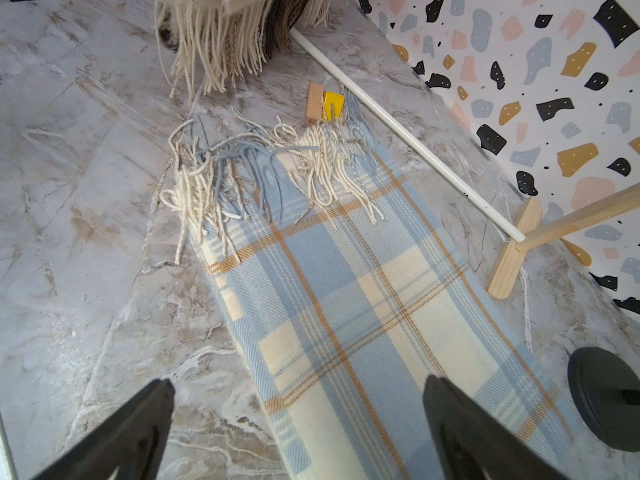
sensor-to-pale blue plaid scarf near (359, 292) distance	31.6 cm
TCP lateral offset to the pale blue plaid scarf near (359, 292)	6.7 cm to the right
